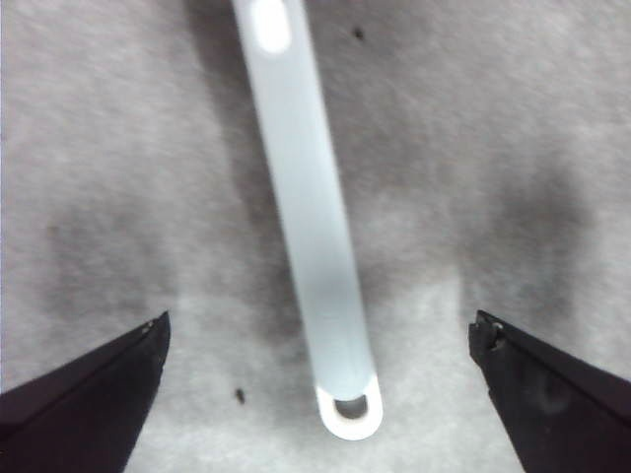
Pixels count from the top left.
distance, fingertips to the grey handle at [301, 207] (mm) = 36
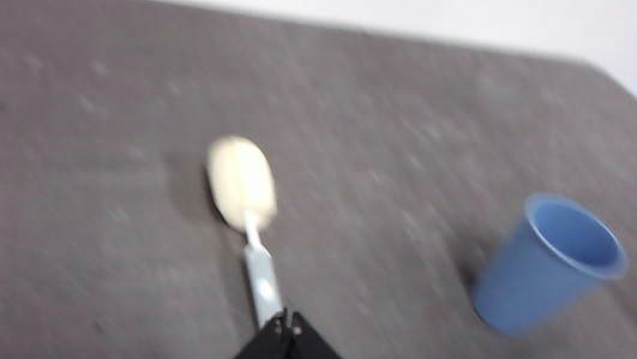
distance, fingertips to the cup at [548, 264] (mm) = 331
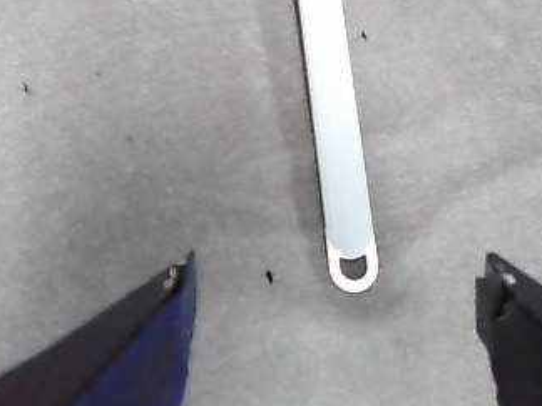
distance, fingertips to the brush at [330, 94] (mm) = 184
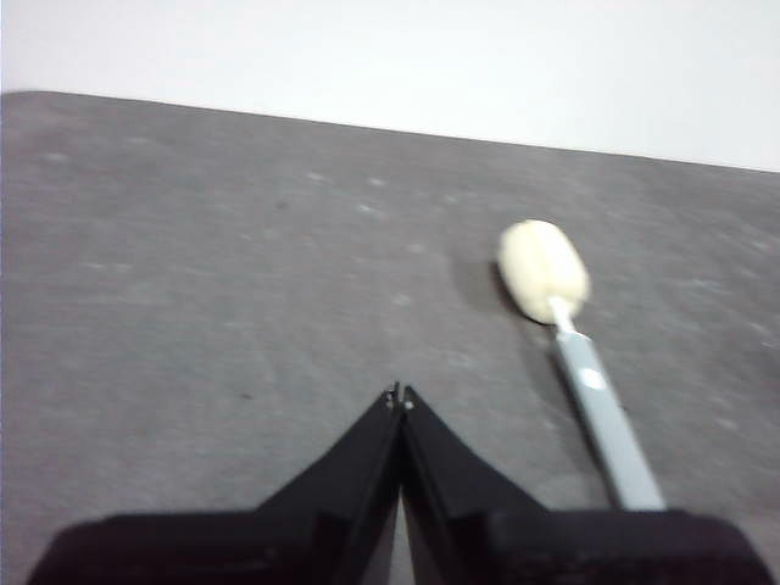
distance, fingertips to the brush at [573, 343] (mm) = 234
